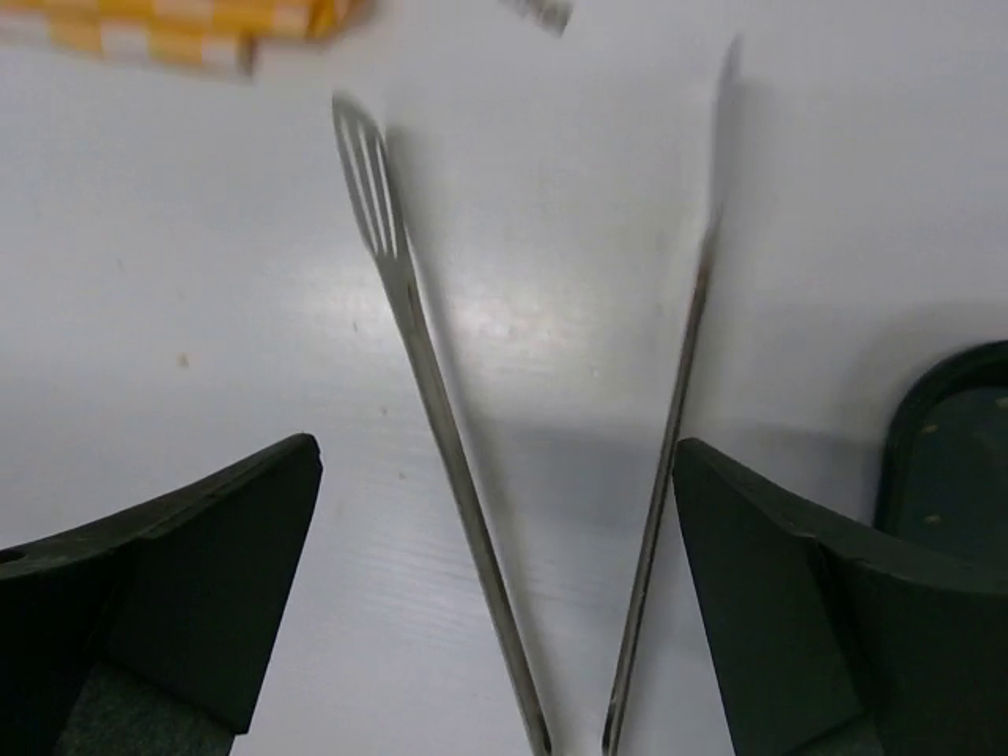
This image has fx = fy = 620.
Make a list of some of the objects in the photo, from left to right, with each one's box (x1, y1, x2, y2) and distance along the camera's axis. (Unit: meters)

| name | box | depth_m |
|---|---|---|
| yellow checkered cloth | [0, 9, 252, 72] | 0.252 |
| small metal object | [332, 96, 551, 756] | 0.242 |
| dark green tray | [874, 342, 1008, 570] | 0.207 |

